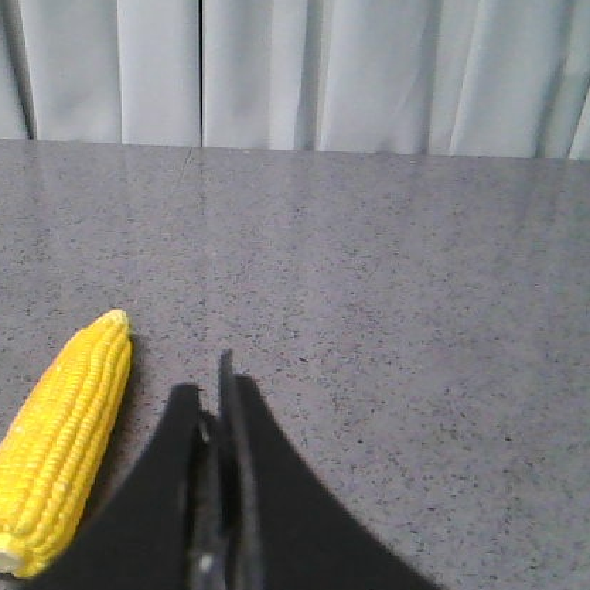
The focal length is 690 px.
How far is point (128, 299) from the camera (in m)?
0.519
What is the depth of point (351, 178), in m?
0.696
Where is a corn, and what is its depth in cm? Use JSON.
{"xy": [53, 443], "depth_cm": 33.6}
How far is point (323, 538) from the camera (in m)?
0.071
